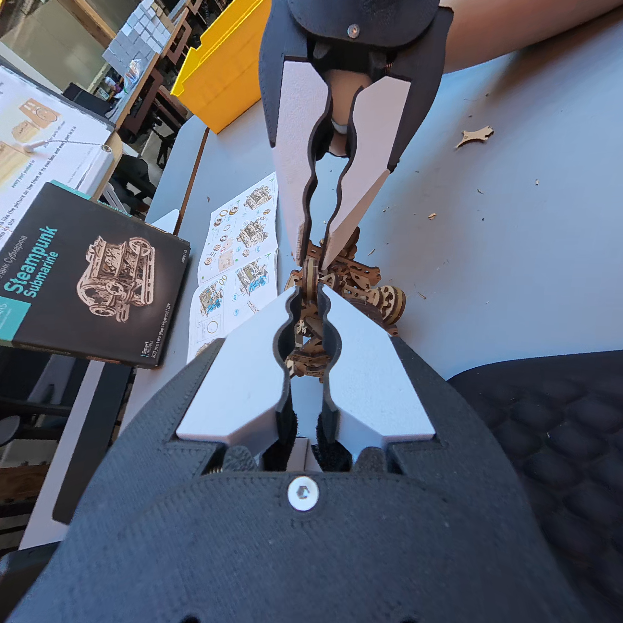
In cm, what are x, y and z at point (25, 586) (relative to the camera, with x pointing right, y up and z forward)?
(-29.3, -28.1, 26.7)

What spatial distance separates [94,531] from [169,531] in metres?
0.02

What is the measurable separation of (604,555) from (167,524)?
0.16 meters

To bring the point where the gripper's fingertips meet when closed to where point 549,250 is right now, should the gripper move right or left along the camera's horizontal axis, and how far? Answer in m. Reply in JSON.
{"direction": "right", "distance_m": 0.152}

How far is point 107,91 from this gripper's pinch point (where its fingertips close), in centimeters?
492.5

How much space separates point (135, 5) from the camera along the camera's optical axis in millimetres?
4718

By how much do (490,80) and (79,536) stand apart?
1.256 ft

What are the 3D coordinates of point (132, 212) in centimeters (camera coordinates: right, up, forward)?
(-214.0, 118.4, 313.2)

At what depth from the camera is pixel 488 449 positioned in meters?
0.06

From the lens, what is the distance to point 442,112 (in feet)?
0.85

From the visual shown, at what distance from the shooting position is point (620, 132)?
17.0 centimetres

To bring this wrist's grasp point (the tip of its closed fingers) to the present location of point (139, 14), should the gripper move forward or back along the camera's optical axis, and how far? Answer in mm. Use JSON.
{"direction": "forward", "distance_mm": 2161}

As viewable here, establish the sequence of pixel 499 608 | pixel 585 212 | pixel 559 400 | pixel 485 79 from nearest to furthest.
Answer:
pixel 499 608 < pixel 559 400 < pixel 585 212 < pixel 485 79

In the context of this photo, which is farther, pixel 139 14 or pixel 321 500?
pixel 139 14

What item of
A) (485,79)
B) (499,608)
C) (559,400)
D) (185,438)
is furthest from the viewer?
(485,79)

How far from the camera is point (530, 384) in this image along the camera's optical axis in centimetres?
13.1

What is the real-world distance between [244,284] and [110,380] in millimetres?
288

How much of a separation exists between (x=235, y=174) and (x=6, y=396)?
107.4cm

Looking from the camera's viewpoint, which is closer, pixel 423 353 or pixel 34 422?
pixel 423 353

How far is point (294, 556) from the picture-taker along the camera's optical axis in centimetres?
4.3

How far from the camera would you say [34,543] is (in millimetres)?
345

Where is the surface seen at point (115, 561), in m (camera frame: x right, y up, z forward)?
(-0.032, -0.040, 0.042)

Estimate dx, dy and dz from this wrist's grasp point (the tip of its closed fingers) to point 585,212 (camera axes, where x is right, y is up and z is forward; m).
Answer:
(0.172, 0.047, 0.011)

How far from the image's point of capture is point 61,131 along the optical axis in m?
0.39

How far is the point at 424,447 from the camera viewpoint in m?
0.06

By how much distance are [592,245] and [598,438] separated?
0.11m
